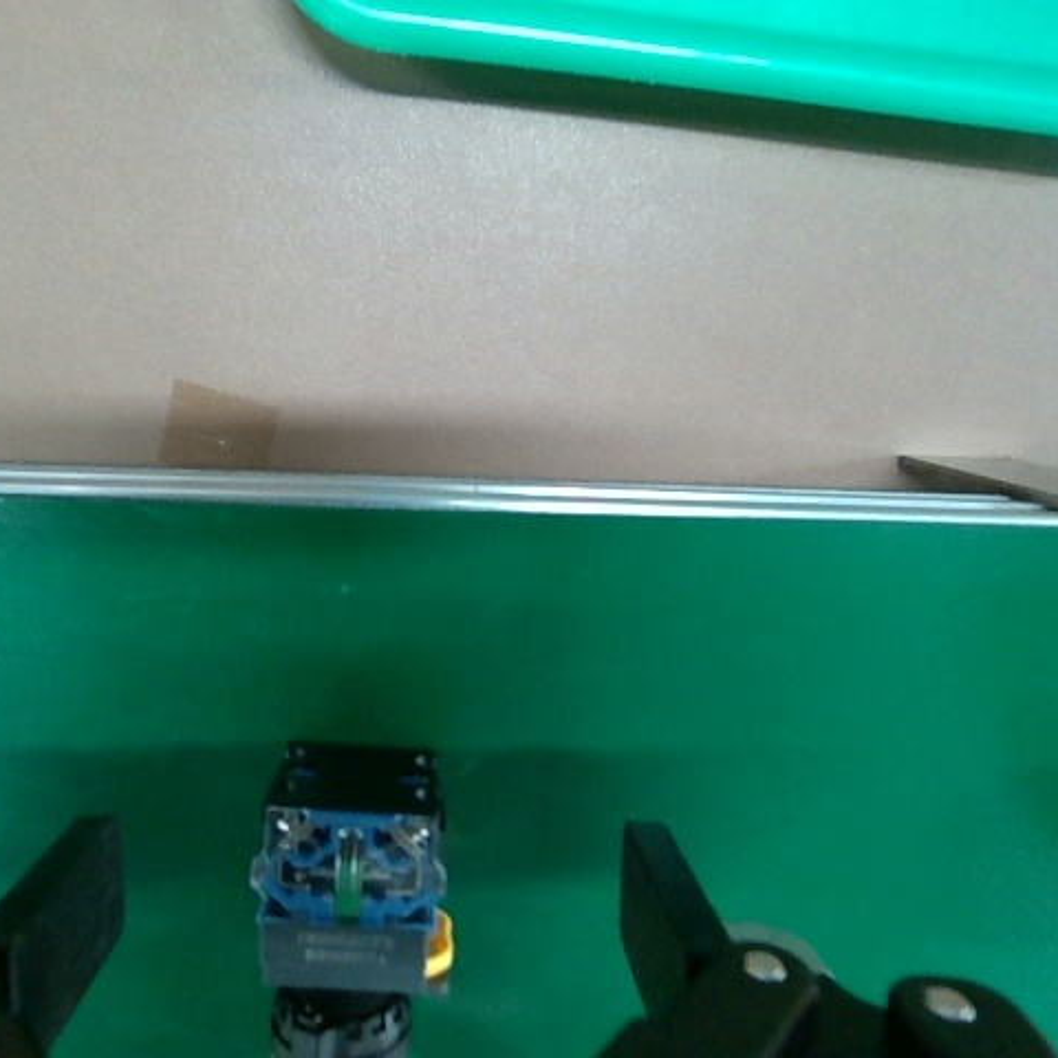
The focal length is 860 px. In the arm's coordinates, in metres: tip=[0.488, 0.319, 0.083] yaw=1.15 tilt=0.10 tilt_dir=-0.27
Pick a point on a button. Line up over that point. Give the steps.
Button: at (349, 882)
Spot straight below the gripper: (379, 843)
Offset right in the image ≈ -0.005 m
Offset up in the image ≈ 0.001 m
Image right, in the arm's axes = (cos(yaw), sin(yaw)) = (cos(1.15), sin(1.15)) = (0.408, 0.913)
Image up, in the arm's axes = (-sin(yaw), cos(yaw)) = (-0.913, 0.408)
Move = offset right × image right + offset up × image up = -0.005 × (0.408, 0.913) + 0.001 × (-0.913, 0.408) = (-0.003, -0.004) m
Target = tip + move = (0.488, 0.319) + (-0.003, -0.004) = (0.485, 0.315) m
Distance to move = √((-0.003)² + (-0.004)²) = 0.005 m
Lined up before the move (within 0.02 m)? 0.005 < 0.02, so yes
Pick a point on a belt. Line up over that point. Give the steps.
Belt: at (717, 664)
Spot straight below the gripper: (379, 843)
Offset right in the image ≈ 0.069 m
Offset up in the image ≈ 0.029 m
Image right, in the arm's axes = (cos(yaw), sin(yaw)) = (cos(1.15), sin(1.15)) = (0.408, 0.913)
Image up, in the arm's axes = (-sin(yaw), cos(yaw)) = (-0.913, 0.408)
Move = offset right × image right + offset up × image up = 0.069 × (0.408, 0.913) + 0.029 × (-0.913, 0.408) = (0.002, 0.075) m
Target = tip + move = (0.488, 0.319) + (0.002, 0.075) = (0.490, 0.394) m
Distance to move = √(0.002² + 0.075²) = 0.075 m
Lined up before the move (within 0.02 m)? 0.075 ≥ 0.02, so no
